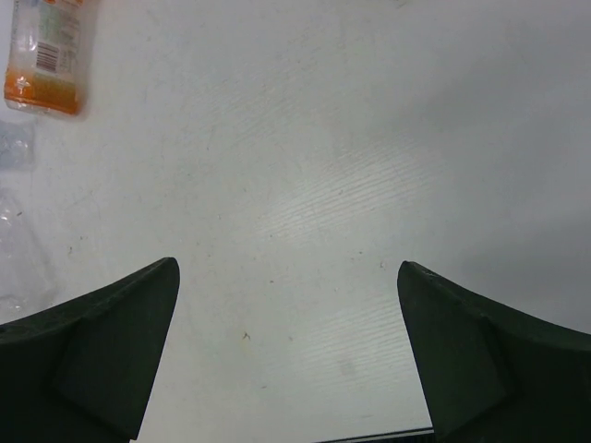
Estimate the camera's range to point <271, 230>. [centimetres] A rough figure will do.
It's roughly 33 centimetres from the lens.
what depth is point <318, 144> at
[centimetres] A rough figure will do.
I'd estimate 30 centimetres.
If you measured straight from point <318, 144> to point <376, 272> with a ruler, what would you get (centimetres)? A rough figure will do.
About 12 centimetres apart.
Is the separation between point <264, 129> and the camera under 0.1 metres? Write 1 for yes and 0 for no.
0
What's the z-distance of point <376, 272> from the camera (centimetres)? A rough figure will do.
It's about 29 centimetres away.
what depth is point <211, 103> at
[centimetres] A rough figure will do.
Roughly 35 centimetres from the viewpoint.
